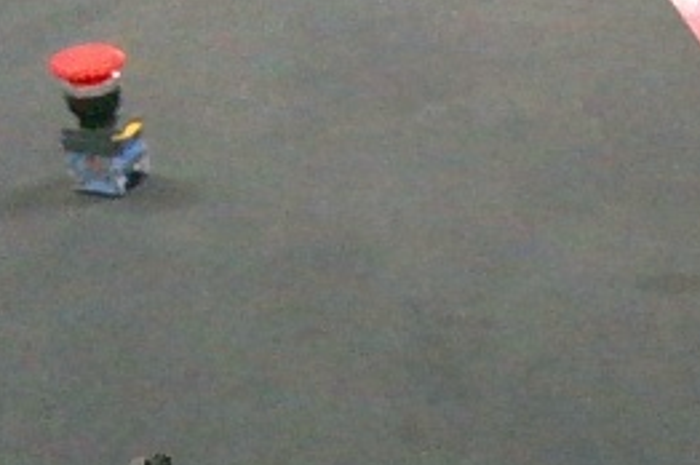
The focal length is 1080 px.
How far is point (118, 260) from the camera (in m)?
0.550
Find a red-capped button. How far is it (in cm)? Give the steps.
Location: (92, 62)
Opposite edges: (49, 65), (121, 65)
Apparent size = 121 - 49 = 72 px
Actual size ~ 3.8 cm
Distance from the camera = focal length * actual size / apparent size = 1080 * 3.8 / 72 = 57.0 cm
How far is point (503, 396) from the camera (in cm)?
46.1
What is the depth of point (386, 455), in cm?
42.8
